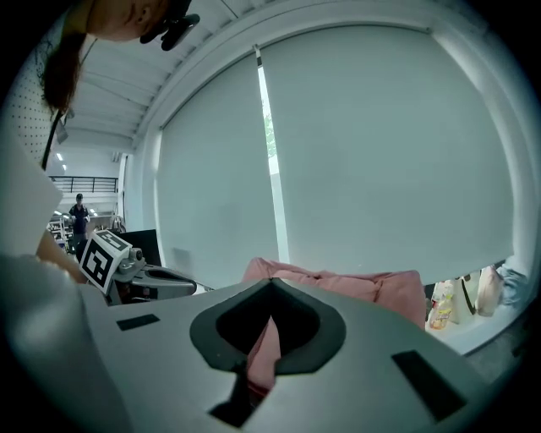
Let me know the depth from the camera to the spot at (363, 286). 300 millimeters
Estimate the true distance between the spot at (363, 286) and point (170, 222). 1581 millimeters
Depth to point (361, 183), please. 489 millimeters
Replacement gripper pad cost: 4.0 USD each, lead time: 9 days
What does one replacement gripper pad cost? 4.0 USD
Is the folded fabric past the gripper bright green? No, the fabric is pink.
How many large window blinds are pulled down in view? There are two large blinds.
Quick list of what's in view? Gripper, pink fabric, window blinds, black-and-white marker cube, people, railing, items on the sill
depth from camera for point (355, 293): 299 millimeters
